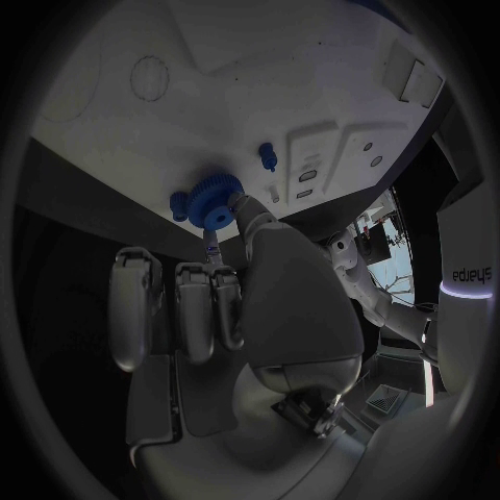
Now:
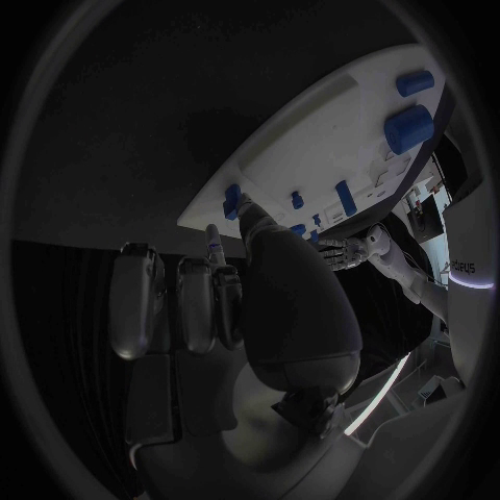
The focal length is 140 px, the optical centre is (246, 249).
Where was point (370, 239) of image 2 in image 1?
[336, 245]
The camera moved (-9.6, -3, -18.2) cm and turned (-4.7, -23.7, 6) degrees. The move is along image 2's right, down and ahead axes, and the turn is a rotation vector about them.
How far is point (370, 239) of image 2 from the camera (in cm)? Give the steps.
Same point in image 1: (336, 245)
Lens distortion: too large to triangulate
Depth by eye: about 36.8 cm
